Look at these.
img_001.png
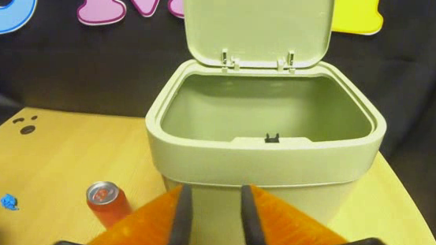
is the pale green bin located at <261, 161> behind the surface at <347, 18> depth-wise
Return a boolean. false
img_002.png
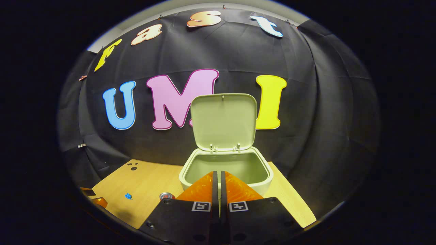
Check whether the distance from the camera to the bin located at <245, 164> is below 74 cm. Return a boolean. true
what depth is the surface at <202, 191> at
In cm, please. Looking through the camera, the surface at <202, 191> is about 9.1 cm away.
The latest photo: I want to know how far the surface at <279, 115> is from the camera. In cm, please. The distance between the lens and the surface at <279, 115> is 48.9 cm.
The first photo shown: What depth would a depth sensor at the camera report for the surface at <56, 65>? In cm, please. The surface at <56, 65> appears at a camera distance of 54.7 cm.
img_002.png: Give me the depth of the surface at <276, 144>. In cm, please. The surface at <276, 144> lies at roughly 55.8 cm from the camera.
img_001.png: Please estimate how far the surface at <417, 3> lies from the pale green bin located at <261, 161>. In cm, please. The direct distance between the surface at <417, 3> and the pale green bin located at <261, 161> works out to 56.4 cm.
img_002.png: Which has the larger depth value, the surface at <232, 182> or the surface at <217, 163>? Between the surface at <232, 182> and the surface at <217, 163>, the greater distance from the camera belongs to the surface at <217, 163>.
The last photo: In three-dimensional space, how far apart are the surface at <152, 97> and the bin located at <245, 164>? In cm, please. The actual distance between the surface at <152, 97> and the bin located at <245, 164> is close to 51.5 cm.
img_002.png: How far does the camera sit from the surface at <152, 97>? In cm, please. Along the camera's viewing axis, the surface at <152, 97> is 44.4 cm out.
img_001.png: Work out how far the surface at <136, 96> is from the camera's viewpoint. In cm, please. The surface at <136, 96> lies at roughly 61.9 cm from the camera.
